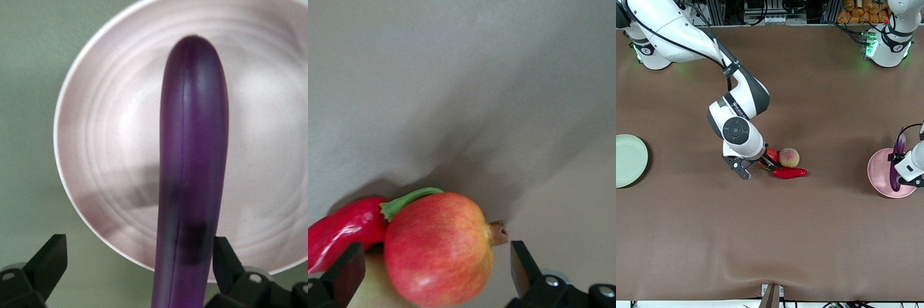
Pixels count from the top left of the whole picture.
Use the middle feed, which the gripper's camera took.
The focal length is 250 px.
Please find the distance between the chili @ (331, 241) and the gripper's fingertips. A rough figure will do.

Approximately 8 cm.

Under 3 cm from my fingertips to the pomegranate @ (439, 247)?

Yes.

